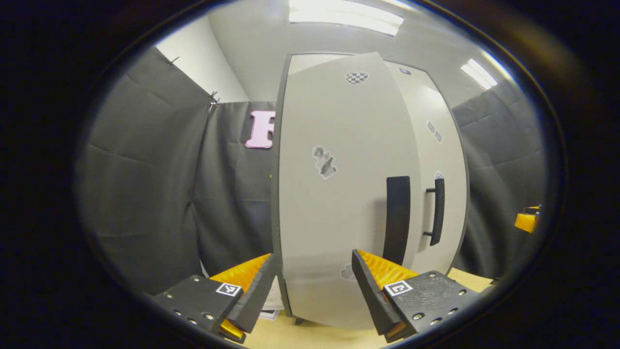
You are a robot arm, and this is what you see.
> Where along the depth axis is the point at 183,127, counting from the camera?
0.674m
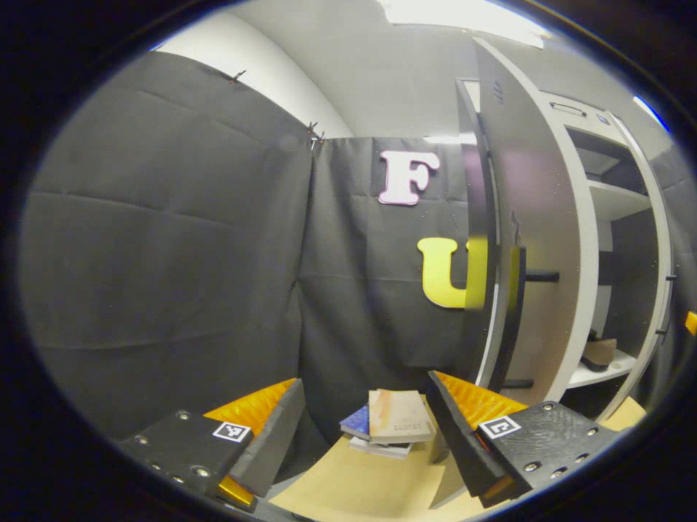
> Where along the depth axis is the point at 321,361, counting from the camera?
0.936m
